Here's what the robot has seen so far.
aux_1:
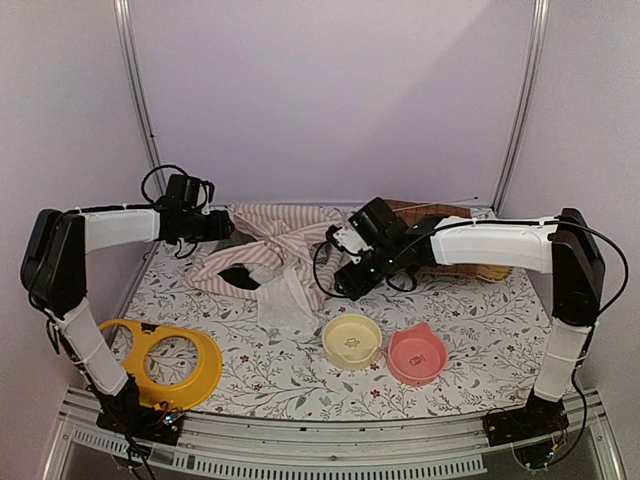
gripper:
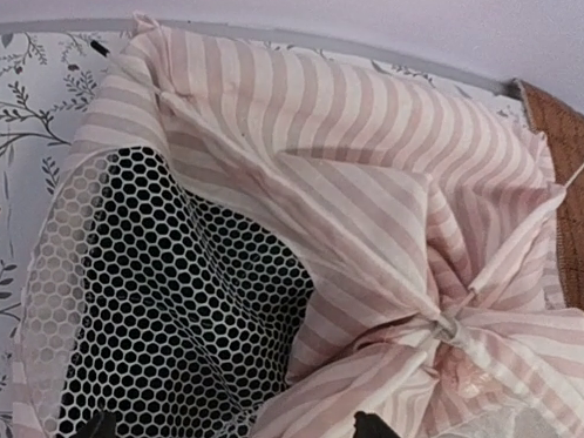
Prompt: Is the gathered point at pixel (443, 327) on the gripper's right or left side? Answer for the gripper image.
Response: right

